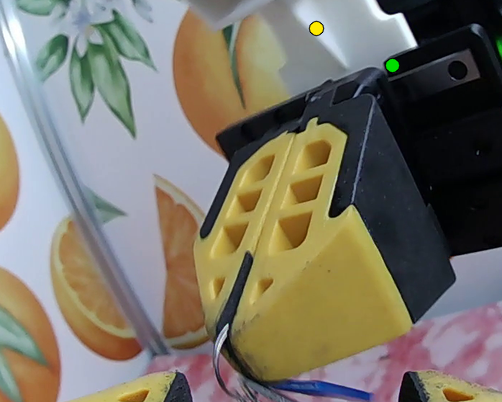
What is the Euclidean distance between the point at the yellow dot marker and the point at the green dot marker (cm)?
approx. 2.7 cm
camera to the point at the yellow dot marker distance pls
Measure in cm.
approx. 14.7 cm
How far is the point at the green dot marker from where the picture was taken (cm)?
approx. 14.1 cm
